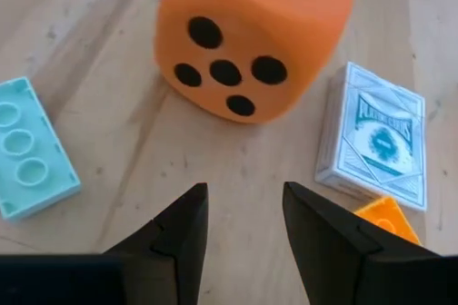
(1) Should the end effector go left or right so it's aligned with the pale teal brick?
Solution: With respect to the fingers, the pale teal brick is located on the left.
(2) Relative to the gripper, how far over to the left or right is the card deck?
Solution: Taken left-right from the claw, the card deck is located 88 mm right.
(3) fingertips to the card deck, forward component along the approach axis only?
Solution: The approach depth from the fingertips to the card deck is about 76 mm.
